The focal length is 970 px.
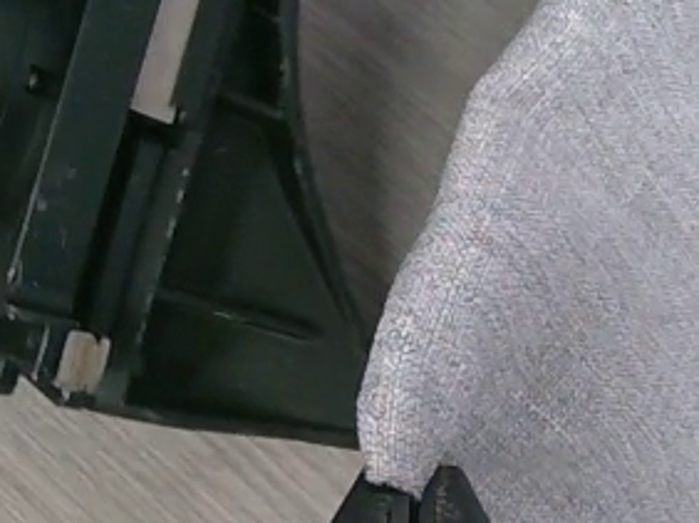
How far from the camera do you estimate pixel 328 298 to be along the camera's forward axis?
0.690 ft

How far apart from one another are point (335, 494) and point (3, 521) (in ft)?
0.313

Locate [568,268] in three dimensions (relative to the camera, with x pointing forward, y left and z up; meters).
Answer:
(0.188, -0.043, -0.002)

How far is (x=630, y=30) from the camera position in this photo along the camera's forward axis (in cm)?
19.6

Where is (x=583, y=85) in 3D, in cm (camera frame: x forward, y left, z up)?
(19.4, -4.7, 3.5)

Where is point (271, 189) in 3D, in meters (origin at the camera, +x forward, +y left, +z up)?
(0.198, 0.015, 0.014)

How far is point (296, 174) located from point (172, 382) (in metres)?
0.047

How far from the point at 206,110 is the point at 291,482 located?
11.3 cm

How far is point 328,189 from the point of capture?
0.829ft

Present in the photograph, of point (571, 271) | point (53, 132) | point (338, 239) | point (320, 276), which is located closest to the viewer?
point (53, 132)

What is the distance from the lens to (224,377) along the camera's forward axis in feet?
0.648

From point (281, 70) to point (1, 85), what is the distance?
5.0 centimetres

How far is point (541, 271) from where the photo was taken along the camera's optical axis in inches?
7.24

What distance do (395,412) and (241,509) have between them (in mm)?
120

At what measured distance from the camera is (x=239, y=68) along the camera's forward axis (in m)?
0.185

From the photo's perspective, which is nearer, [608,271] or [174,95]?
[174,95]

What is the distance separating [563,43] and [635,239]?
41 millimetres

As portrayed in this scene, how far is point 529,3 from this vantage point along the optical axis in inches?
9.58

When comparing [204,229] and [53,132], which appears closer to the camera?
[53,132]

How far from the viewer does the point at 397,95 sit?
250 millimetres

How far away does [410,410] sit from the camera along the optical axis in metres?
0.144

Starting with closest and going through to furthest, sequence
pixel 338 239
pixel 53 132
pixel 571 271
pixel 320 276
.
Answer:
pixel 53 132 → pixel 571 271 → pixel 320 276 → pixel 338 239

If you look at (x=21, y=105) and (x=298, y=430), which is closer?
(x=21, y=105)
